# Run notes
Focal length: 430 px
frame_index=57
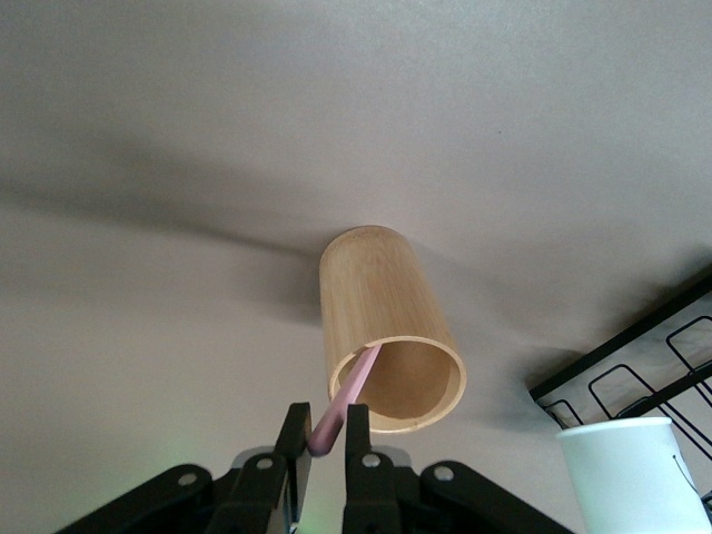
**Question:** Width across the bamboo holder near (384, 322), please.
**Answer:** About 7.4 centimeters

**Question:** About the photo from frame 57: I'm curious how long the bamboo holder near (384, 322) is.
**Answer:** About 14.5 centimeters

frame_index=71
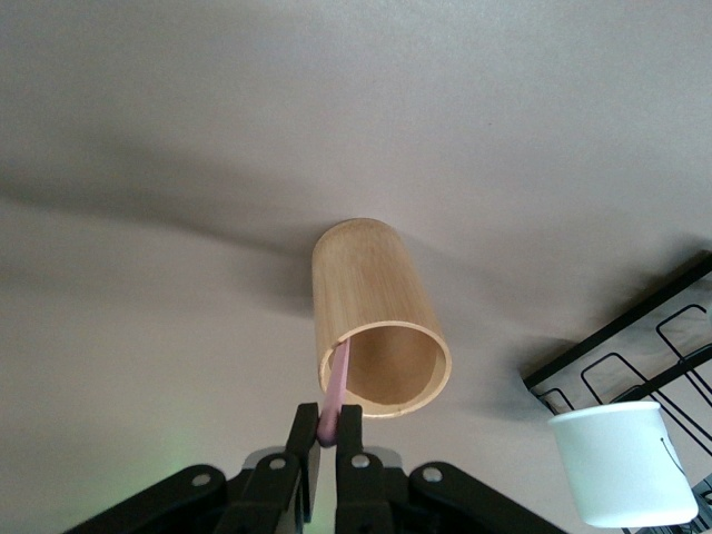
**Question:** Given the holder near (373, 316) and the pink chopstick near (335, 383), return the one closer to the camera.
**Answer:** The pink chopstick

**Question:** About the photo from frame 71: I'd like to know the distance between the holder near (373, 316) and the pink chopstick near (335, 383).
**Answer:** About 6.0 centimeters

